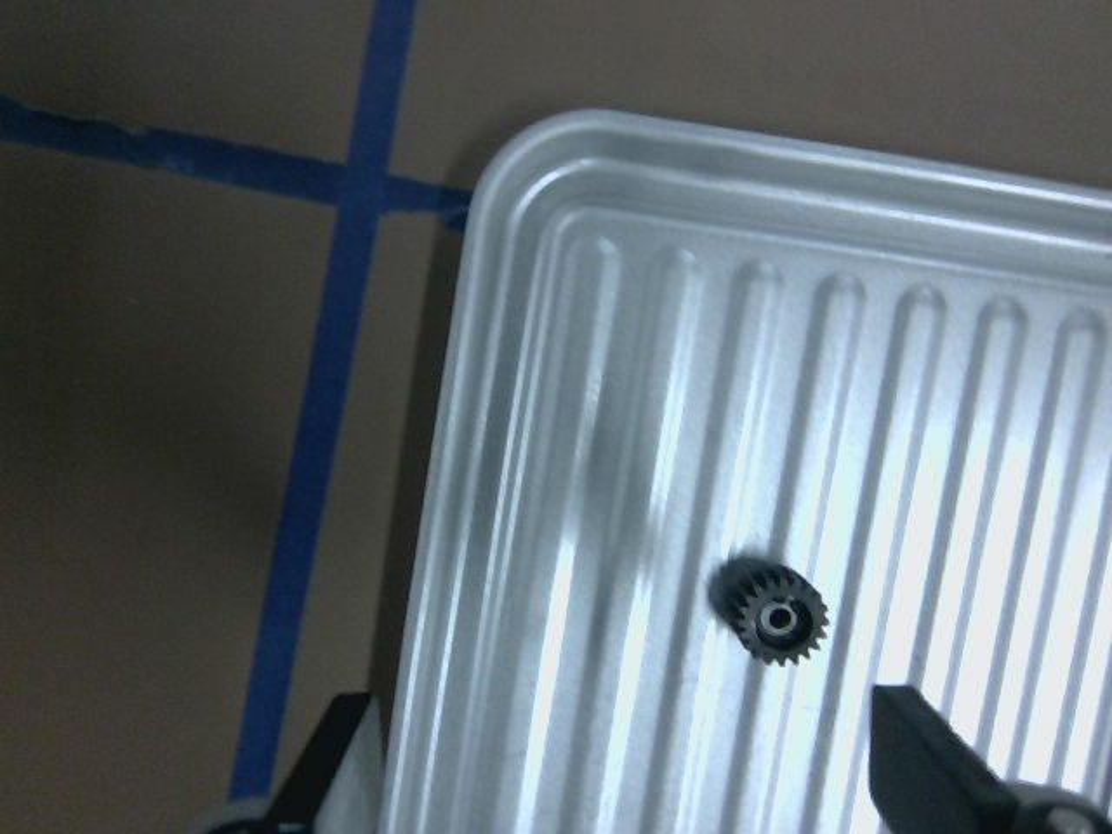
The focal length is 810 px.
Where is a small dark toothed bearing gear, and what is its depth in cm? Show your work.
Position in the image: (770, 607)
Edge pixels: (725, 563), (811, 649)
Size in the image = sqrt((811 - 725)^2 + (649 - 563)^2) = 122 px
Actual size ≈ 2.8 cm
Distance = focal length * actual size / size in the image = 810 * 2.8 / 122 = 18.6 cm
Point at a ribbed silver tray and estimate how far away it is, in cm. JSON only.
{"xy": [817, 357], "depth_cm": 19.8}
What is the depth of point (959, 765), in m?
0.116
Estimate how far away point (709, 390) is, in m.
0.197
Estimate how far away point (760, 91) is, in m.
0.194
